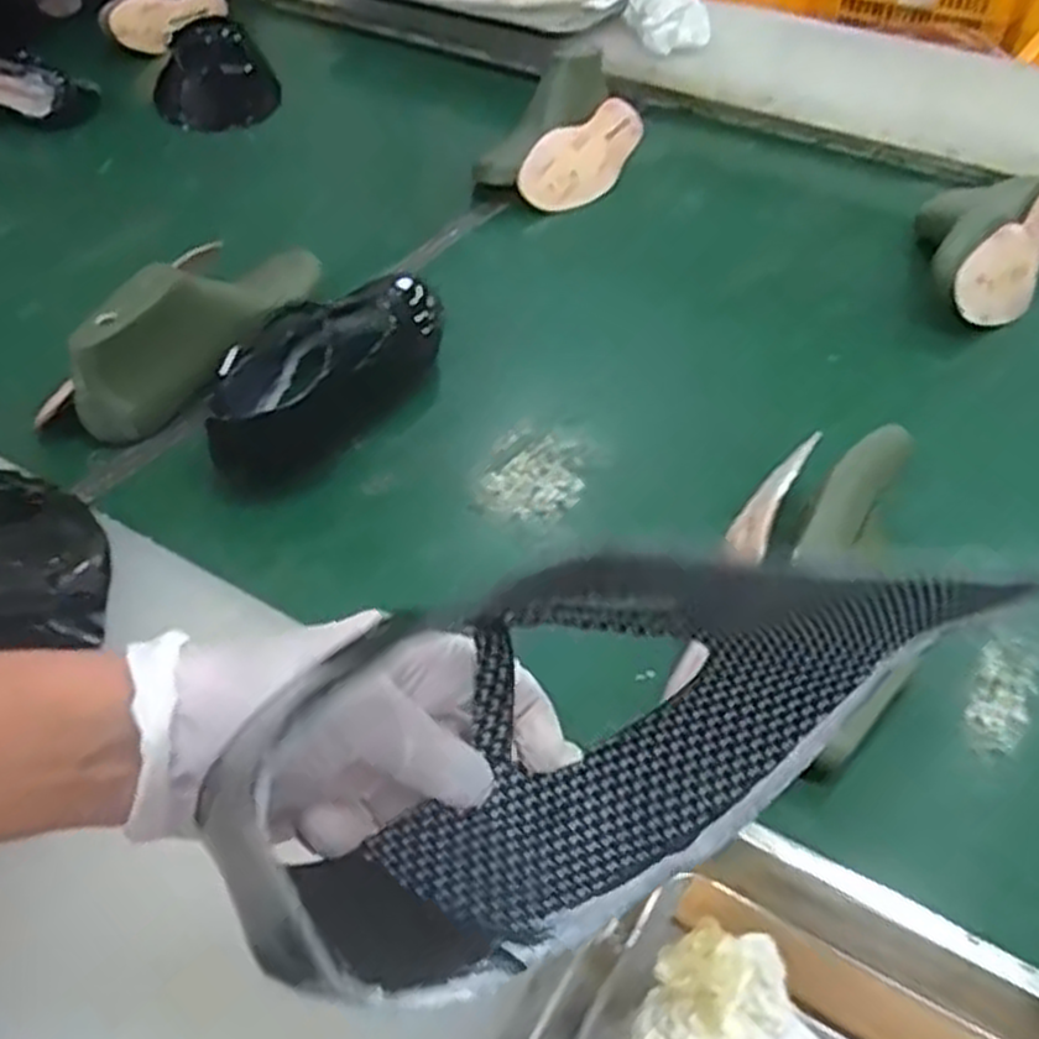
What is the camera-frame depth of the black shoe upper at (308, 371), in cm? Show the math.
Opposite edges: (210, 456), (433, 291)
Actual size across the line of sight ≈ 19.7 cm
Size in the image = √((433 - 210)² + (456 - 291)²) = 277 px
Focal length ≈ 970 px
Depth = focal length × actual size / size in the image = 970 × 19.7 / 277 = 69.0 cm
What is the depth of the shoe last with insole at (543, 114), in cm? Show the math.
Opposite edges: (599, 52), (476, 188)
Actual size across the line of sight ≈ 18.6 cm
Size in the image = √((599 - 476)² + (188 - 52)²) = 183 px
Depth = focal length × actual size / size in the image = 970 × 18.6 / 183 = 98.6 cm
